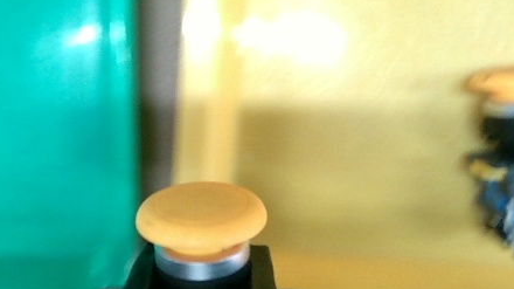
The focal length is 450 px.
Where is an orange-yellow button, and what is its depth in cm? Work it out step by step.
Position in the image: (198, 220)
Opposite edges: (137, 219), (265, 219)
Apparent span = 265 - 137 = 128 px
Real span ≈ 3.8 cm
Distance from the camera = focal length * real span / apparent span = 450 * 3.8 / 128 = 13.4 cm
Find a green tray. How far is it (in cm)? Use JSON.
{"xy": [0, 124], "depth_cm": 21.8}
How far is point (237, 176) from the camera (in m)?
0.22
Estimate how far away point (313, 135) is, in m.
0.21
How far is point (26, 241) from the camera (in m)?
0.22
